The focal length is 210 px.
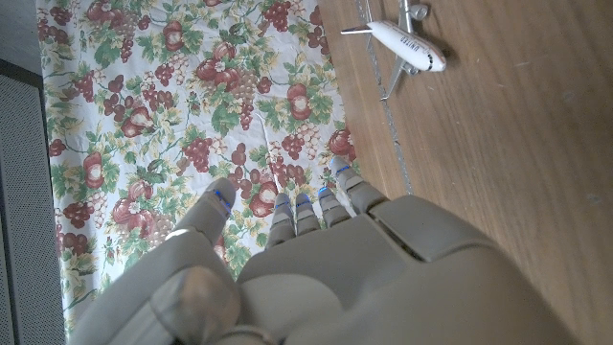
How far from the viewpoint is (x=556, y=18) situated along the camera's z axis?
96mm

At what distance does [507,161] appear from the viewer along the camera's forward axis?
13.7 cm

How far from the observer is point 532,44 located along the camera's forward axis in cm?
10.8

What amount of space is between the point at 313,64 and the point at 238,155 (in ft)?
1.009

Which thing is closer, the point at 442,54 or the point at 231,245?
the point at 442,54

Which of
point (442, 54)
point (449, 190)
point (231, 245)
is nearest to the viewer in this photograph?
point (442, 54)

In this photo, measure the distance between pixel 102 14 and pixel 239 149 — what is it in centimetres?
60.4

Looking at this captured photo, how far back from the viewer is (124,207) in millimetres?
571

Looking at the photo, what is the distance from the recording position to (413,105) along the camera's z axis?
23.1 cm

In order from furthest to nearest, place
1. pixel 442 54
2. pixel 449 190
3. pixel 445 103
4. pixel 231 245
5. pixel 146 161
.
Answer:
pixel 146 161, pixel 231 245, pixel 449 190, pixel 445 103, pixel 442 54

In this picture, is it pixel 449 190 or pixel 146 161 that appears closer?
pixel 449 190

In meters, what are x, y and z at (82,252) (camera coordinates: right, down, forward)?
(-0.571, 0.180, 0.560)

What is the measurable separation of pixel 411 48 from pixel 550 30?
0.085m

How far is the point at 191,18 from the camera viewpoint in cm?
63.6

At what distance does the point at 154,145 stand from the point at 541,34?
710mm

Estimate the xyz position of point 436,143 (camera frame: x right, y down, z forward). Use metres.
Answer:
(0.130, -0.030, 0.207)

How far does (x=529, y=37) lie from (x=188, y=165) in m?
0.627

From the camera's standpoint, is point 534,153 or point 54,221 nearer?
point 534,153

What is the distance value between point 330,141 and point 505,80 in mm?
442

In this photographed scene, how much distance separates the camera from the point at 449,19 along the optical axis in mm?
155

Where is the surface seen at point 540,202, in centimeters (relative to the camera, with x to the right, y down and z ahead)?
(13.5, 1.3, 12.2)

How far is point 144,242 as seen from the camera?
21.84 inches

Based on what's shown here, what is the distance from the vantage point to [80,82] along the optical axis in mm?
643
